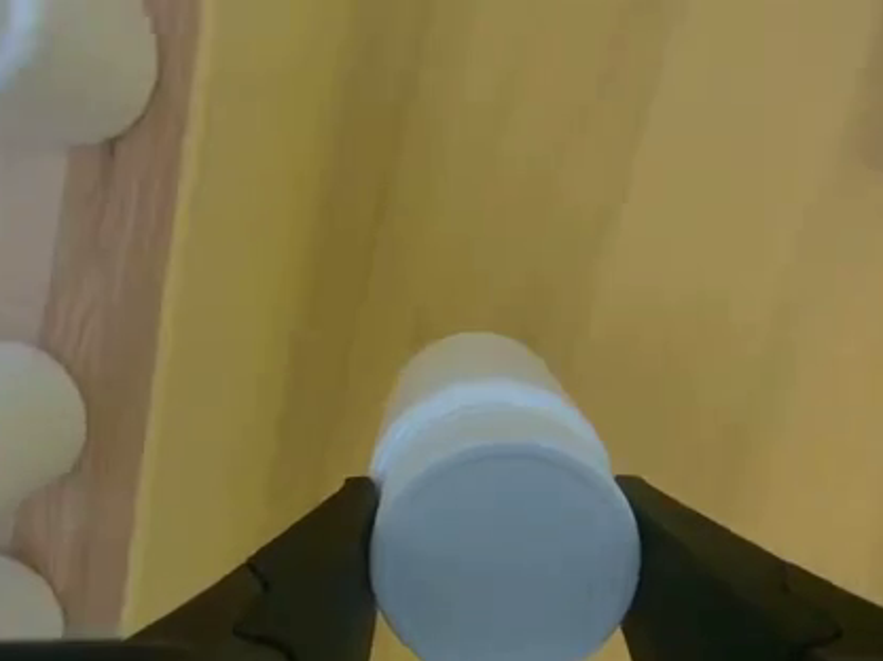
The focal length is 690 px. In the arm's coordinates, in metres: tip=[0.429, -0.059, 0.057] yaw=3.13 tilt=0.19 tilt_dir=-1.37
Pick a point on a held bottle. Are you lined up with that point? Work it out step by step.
Held bottle: pixel (502, 520)
Where the gripper would land: (493, 501)
Gap right in the image: about 0.000 m
Gap up in the image: about 0.005 m, ignoring height (the point only appears below the landing spot because of the viewpoint)
Image right, in the arm's axes = (cos(yaw), sin(yaw)) = (cos(3.13), sin(3.13)) = (-1.000, 0.012)
Image up, in the arm's axes = (-sin(yaw), cos(yaw)) = (-0.012, -1.000)
Move = gap right * image right + gap up * image up = 0.000 * (-1.000, 0.012) + 0.005 * (-0.012, -1.000) = (0.000, -0.005) m
Goal = tip + move = (0.429, -0.059) + (0.000, -0.005) = (0.429, -0.064) m
Length of the move = sqrt(0.000^2 + (-0.005)^2) = 0.005 m
Lined up (within 0.02 m)? 0.005 < 0.02, so yes
